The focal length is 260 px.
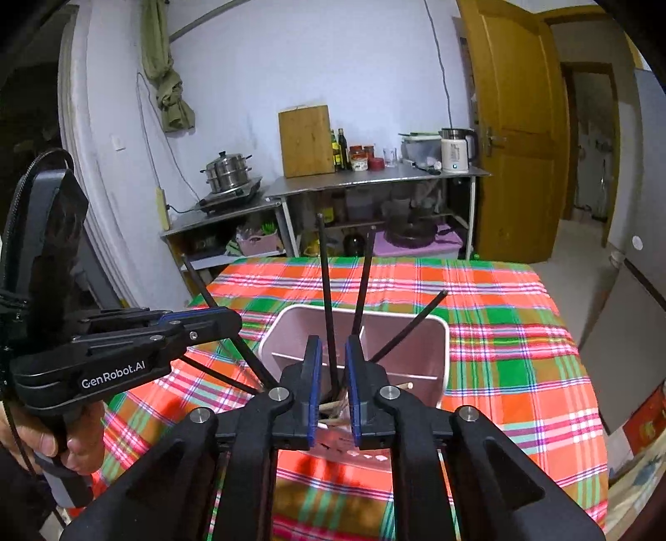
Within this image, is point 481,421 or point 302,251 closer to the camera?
point 481,421

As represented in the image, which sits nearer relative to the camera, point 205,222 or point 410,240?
point 205,222

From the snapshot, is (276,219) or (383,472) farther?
(276,219)

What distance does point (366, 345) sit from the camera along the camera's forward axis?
22.9cm

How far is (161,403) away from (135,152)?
1349mm

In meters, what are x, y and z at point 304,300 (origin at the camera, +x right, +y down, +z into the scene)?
(-0.048, 0.039, 0.464)

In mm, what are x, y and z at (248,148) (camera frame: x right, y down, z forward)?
(-538, -849, 1445)

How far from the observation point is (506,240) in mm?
1417

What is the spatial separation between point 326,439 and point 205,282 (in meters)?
1.640

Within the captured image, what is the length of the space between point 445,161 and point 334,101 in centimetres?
76.8

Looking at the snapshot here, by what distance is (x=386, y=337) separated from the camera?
0.723ft

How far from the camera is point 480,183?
1.243 meters

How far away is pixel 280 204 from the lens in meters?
1.199

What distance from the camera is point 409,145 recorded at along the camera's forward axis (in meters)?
1.332

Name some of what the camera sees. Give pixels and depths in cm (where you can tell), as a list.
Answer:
- black chopstick (327,291)
- bin (291,316): 24.1 cm

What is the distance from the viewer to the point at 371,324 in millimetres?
221

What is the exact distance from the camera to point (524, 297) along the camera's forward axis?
0.363 m

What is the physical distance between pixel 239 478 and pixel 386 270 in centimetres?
49.8
